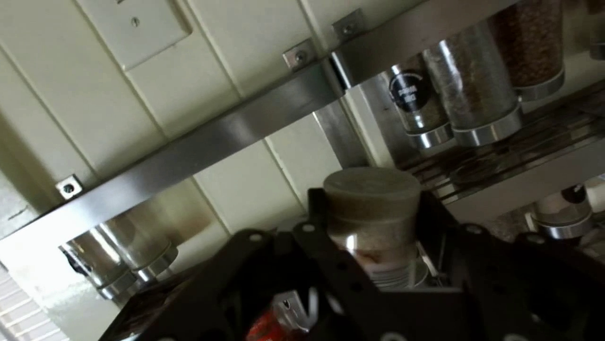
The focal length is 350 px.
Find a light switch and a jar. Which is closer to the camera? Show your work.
Light switch: pixel (142, 26), depth: about 29.0 cm
Jar: pixel (465, 64), depth: about 22.2 cm
Comparison: 22.2 < 29.0
Closer: jar
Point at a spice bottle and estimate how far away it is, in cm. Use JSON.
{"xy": [414, 97], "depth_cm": 26.2}
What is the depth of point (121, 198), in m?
0.26
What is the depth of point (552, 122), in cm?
28.7
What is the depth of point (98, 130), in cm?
32.3
